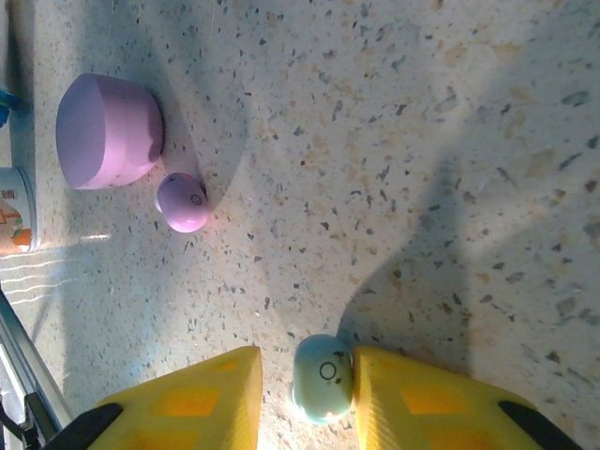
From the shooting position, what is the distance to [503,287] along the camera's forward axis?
0.070 m

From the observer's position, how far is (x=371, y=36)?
0.082m

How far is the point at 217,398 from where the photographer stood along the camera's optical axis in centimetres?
6.6

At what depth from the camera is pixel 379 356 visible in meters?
0.081

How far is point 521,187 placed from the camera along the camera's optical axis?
0.066m

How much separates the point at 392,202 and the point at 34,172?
311 millimetres

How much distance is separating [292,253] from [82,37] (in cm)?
18.1

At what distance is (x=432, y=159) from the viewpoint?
0.076 m

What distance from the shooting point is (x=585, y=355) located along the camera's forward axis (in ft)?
0.205

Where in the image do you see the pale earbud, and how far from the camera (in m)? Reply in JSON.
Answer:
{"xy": [323, 378], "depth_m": 0.090}

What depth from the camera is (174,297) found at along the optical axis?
0.157m

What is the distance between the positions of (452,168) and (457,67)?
0.064ft

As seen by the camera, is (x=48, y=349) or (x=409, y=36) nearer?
(x=409, y=36)

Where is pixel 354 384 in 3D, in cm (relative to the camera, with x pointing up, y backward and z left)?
(-3.8, -9.0, -1.3)

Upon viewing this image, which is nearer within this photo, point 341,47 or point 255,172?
point 341,47

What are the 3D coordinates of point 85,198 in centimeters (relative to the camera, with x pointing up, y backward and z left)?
(1.8, -21.6, 12.8)

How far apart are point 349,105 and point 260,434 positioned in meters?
0.112

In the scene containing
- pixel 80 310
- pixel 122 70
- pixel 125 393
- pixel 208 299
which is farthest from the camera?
pixel 80 310
